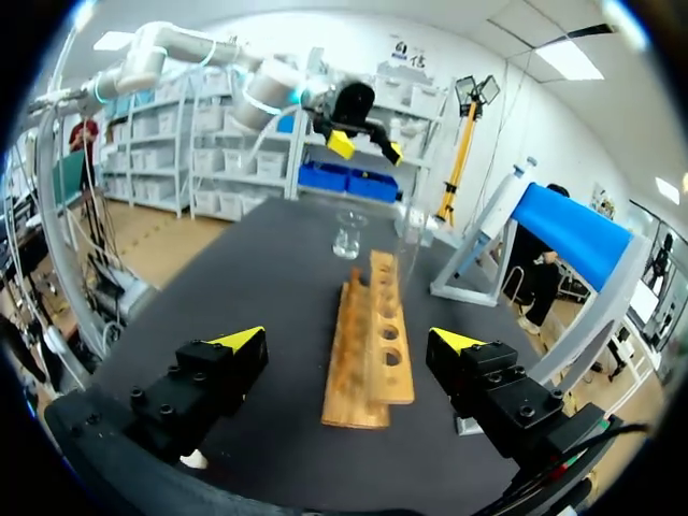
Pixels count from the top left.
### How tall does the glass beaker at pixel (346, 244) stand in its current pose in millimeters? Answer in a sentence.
I'd say 81 mm.

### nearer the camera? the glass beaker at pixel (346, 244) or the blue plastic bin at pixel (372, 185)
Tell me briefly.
The glass beaker.

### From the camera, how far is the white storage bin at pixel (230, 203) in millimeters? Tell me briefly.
Somewhere near 1982 mm.

